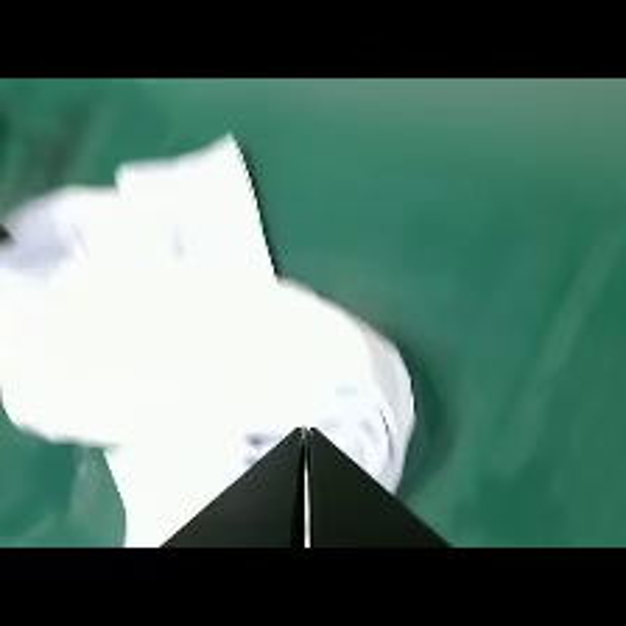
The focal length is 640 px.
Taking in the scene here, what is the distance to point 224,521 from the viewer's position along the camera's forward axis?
0.11m

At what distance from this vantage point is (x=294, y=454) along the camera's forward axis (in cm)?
14.7

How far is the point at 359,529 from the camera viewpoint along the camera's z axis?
0.11 m

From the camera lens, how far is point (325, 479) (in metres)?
0.13

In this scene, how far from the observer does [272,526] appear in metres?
0.11

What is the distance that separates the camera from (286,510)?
0.12 metres

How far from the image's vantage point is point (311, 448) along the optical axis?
0.15 metres
